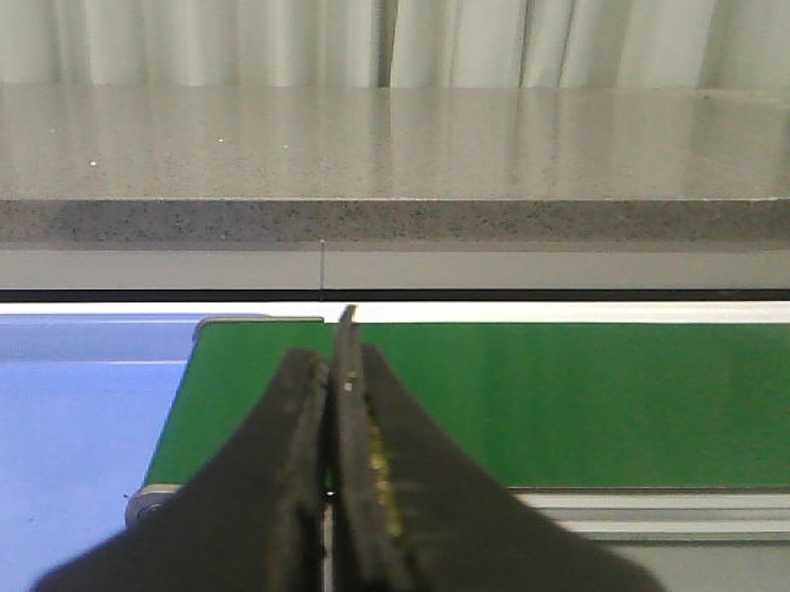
How much do the fingers need to go left or right to get in line with the blue tray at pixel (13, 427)?
19.0 centimetres left
Would you need to slide right to line up with the green conveyor belt? Yes or no?
yes
Need depth of the blue tray from the camera.
44.1 centimetres
The green conveyor belt: how far in front of the fingers, along the direction the hand points?
20.5 centimetres
